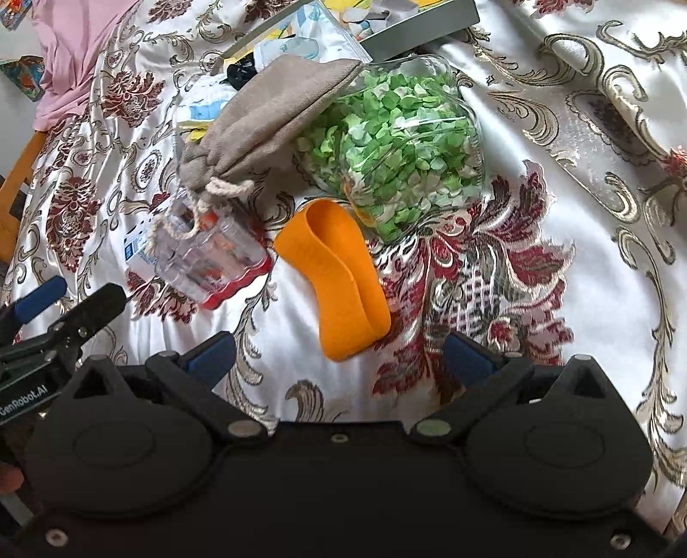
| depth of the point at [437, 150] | 22.3 cm |
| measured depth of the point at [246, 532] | 3.3 cm |
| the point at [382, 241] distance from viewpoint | 26.5 cm |
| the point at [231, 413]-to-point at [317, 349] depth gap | 18.8 cm |
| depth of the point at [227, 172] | 25.2 cm |
